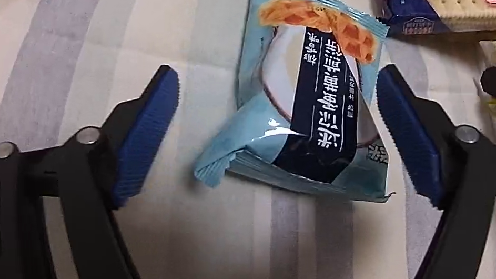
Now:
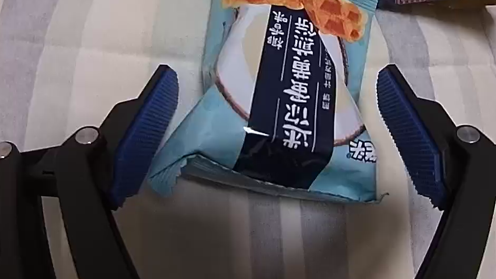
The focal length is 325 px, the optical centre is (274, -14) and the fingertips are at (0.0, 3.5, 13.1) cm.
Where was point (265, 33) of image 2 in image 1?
[302, 51]
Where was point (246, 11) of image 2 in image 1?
[285, 30]
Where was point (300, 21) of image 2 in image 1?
[329, 43]
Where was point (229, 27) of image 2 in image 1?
[267, 42]
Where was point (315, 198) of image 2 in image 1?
[334, 195]
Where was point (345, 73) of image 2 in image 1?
[362, 90]
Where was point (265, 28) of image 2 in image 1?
[302, 46]
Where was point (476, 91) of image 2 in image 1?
[465, 114]
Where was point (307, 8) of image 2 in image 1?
[334, 31]
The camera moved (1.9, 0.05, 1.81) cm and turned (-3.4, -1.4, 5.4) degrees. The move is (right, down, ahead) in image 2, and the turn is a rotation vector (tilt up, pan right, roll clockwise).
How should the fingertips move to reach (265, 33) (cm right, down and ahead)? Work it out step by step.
Same point in image 1: (302, 51)
Lens distortion: small
With the camera's turn undone = (302, 51) rotated by (3.4, 1.4, -5.4) degrees = (315, 28)
Disparity in x = 315 − 265 = 50 px
Pixels from centre = 315 − 274 = 41 px
Depth = (focal length × move right − pixels from centre × move ahead) / disparity = (325 × 1.9 − 41 × 1.81) / 50 = (617.5 − 74.21) / 50 = 543.29 / 50 = 10.9 cm
Right of the camera = (x − centre x) × depth / focal length = (265 − 274) × 10.9 / 325 = -0.3 cm
Down from the camera = (y − centre y) × depth / focal length = (33 − (-14)) × 10.9 / 325 = 1.6 cm
From the fingertips = (right, down, depth) − fingertips = (-0.3, 1.6, 10.9) − (0.0, 3.5, 13.1) = (-0.3, -1.9, -2.2) cm
Between the fingers? no
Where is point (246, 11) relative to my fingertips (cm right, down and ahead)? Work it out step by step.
Same point in image 1: (285, 30)
Lens distortion: small
With the camera's turn undone = (285, 30) rotated by (3.4, 1.4, -5.4) degrees = (296, 9)
Disparity in x = 296 − 246 = 50 px
Pixels from centre = 296 − 274 = 22 px
Depth = (focal length × move right − pixels from centre × move ahead) / disparity = (325 × 1.9 − 22 × 1.81) / 50 = (617.5 − 39.82) / 50 = 577.68 / 50 = 11.6 cm
Right of the camera = (x − centre x) × depth / focal length = (246 − 274) × 11.6 / 325 = -1.0 cm
Down from the camera = (y − centre y) × depth / focal length = (11 − (-14)) × 11.6 / 325 = 0.9 cm
From the fingertips = (right, down, depth) − fingertips = (-1.0, 0.9, 11.6) − (0.0, 3.5, 13.1) = (-1.0, -2.6, -1.5) cm
Between the fingers? no
